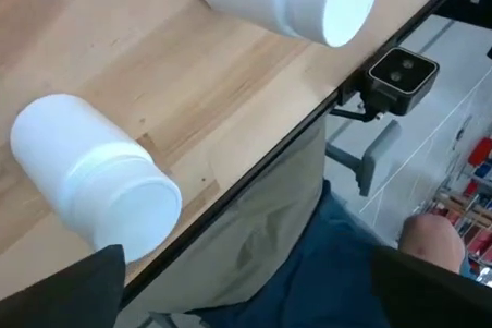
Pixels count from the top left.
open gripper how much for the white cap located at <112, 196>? ~3.7cm.
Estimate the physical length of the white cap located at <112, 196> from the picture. ~7.8cm.
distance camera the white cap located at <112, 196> ~11.4cm.
